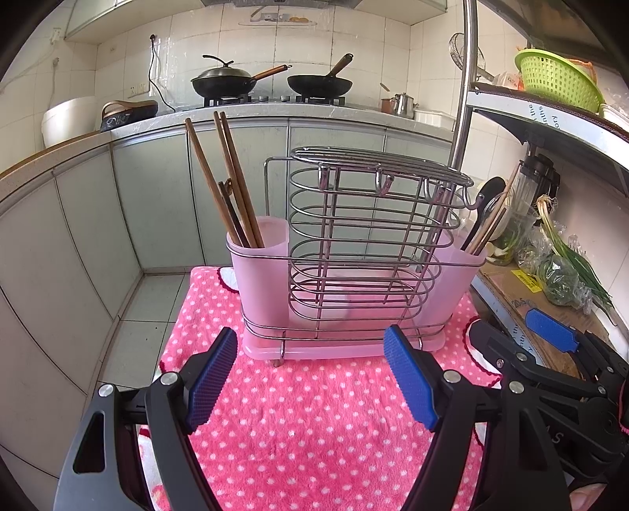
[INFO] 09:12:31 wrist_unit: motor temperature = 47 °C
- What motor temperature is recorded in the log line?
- The recorded motor temperature is 47 °C.
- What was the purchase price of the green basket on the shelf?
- The price of the basket cannot be determined from the photo.
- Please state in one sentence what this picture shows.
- The picture shows a kitchen in which a metal rack with pink plastic holders stands on a pink dotted cloth, with black gripper jaws bearing blue pads in the foreground.
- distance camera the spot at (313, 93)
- 0.921 m
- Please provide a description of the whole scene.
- A wire rack on a pink base, with utensils in holders at both ends, stands on a pink cloth with pale dots in a kitchen. Behind it, two dark pans rest on a stove set in a curved counter with pale cabinets below and white tiles above. Shelving on the right holds a green basket and leafy vegetables, and black gripper parts with blue pads extend into the foreground.
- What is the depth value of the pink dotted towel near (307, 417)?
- 0.232 m
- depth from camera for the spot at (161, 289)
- 1.028 m
